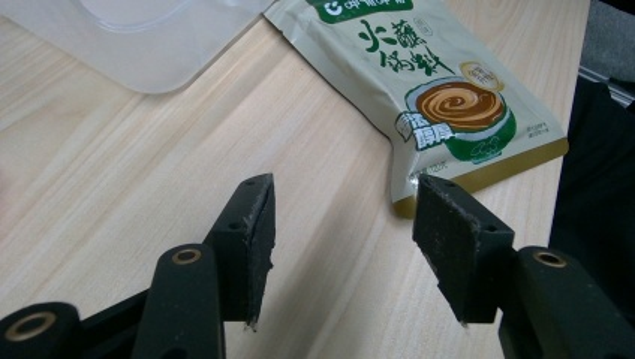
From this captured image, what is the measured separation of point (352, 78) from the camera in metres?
0.177

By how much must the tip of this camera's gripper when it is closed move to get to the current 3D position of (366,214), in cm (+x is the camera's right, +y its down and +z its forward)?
(1.4, 0.9, 4.5)

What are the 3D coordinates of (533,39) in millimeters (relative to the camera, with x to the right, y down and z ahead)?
(156, -102, 233)

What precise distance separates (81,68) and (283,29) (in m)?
0.116

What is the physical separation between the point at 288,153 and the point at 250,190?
0.267 ft

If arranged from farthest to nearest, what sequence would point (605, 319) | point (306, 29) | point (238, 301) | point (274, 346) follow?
point (306, 29)
point (274, 346)
point (238, 301)
point (605, 319)

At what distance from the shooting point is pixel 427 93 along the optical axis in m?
0.176

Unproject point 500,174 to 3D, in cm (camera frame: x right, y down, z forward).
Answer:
(9.6, -0.3, 17.0)

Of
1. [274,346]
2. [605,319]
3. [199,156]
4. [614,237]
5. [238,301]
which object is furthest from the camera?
[614,237]

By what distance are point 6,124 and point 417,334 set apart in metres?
0.215

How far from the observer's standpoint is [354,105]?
18.7cm

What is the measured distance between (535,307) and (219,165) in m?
0.139

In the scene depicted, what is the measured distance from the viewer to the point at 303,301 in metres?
0.137

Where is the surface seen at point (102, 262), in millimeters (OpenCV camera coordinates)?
(-90, 35, 135)

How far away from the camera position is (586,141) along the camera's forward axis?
28.9 centimetres

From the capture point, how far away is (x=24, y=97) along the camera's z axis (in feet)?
0.541

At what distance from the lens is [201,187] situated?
155mm

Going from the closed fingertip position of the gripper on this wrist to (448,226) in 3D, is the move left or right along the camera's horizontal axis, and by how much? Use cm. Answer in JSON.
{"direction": "right", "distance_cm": 2.3}

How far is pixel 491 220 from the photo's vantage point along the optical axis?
0.238 feet

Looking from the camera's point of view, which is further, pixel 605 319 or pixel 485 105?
pixel 485 105

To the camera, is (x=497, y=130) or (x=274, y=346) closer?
(x=274, y=346)

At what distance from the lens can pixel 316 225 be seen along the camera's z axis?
15.3 centimetres

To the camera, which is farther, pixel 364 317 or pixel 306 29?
pixel 306 29

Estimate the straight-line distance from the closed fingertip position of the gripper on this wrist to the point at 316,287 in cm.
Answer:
4.9

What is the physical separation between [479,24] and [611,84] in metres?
1.448

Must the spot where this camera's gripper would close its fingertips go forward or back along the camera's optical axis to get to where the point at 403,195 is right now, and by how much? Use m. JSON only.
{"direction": "forward", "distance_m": 0.039}
